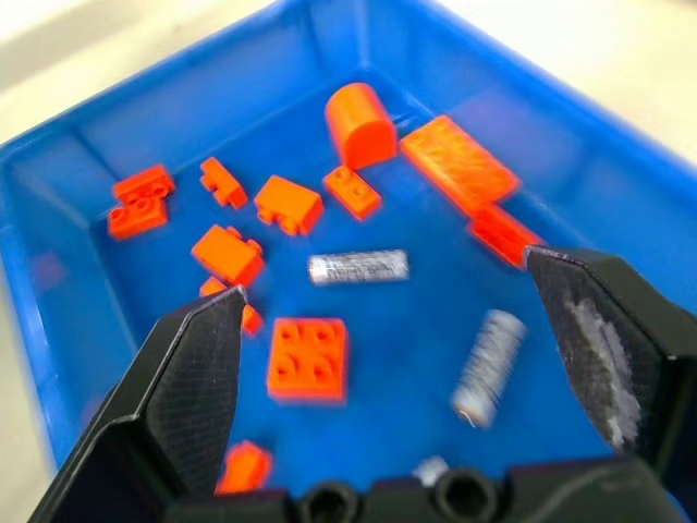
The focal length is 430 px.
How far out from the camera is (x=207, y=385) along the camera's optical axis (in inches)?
3.07

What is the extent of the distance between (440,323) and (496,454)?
60 mm

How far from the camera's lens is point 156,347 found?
70 millimetres

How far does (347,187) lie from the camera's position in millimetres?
229

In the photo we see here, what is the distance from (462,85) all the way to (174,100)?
15.6 cm

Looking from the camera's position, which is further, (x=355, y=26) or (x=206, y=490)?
(x=355, y=26)

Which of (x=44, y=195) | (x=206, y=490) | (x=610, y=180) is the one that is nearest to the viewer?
(x=206, y=490)

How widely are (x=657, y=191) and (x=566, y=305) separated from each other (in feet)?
0.365

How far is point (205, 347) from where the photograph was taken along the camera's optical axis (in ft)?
0.261

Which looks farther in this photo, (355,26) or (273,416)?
(355,26)

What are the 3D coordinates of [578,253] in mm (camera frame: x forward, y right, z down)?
(82, 45, -2)

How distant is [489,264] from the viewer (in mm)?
212

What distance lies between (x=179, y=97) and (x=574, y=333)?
23.1cm

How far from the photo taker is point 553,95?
0.176 metres

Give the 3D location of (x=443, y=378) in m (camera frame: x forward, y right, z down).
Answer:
(0.192, 0.045, 0.053)

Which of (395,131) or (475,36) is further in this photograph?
(395,131)

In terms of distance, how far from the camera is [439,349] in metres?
0.198

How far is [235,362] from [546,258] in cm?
7.0

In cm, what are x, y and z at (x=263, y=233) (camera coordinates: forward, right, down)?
(23.4, -4.4, -1.5)

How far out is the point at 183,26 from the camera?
348 millimetres

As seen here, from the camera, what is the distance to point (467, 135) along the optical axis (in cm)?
23.1

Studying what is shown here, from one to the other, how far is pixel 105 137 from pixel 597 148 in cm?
23.9

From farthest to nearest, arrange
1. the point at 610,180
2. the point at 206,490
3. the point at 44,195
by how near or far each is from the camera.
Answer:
the point at 44,195, the point at 610,180, the point at 206,490
